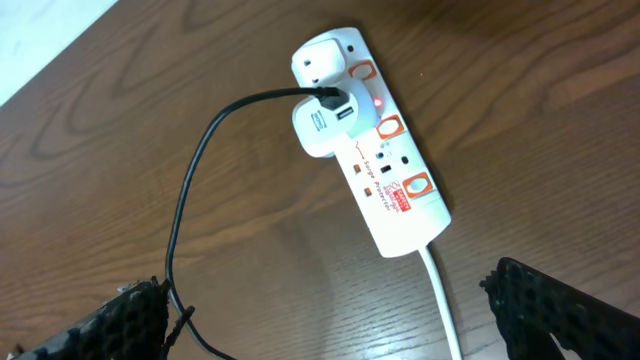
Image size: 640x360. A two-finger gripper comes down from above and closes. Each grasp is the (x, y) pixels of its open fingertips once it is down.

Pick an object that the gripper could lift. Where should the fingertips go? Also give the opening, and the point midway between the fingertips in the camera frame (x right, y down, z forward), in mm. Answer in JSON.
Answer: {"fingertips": [[284, 85], [326, 169]], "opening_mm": 89, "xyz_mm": [-11, -47, 296]}

